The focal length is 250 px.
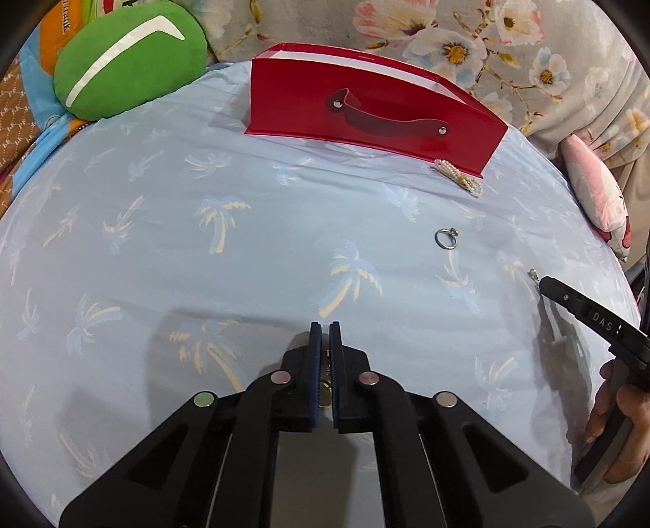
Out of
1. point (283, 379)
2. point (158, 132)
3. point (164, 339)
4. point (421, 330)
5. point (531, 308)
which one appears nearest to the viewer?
point (283, 379)

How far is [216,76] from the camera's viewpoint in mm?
356

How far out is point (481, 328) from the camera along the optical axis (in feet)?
0.48

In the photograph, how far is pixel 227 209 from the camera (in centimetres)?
17.2

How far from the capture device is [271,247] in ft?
0.52

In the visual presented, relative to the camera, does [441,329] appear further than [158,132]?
No

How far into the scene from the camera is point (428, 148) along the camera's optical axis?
0.27m

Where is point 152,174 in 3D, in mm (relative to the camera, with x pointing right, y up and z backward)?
(-164, 84, -186)

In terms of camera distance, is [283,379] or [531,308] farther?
[531,308]

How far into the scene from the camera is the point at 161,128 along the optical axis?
0.798ft

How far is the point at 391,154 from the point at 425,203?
0.10m

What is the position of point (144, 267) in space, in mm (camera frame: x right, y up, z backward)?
(-118, -3, -133)

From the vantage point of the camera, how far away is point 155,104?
30.2 cm

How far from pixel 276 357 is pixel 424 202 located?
18.5cm

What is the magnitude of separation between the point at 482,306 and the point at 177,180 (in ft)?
0.89

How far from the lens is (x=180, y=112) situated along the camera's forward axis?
0.27m

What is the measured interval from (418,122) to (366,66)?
260mm
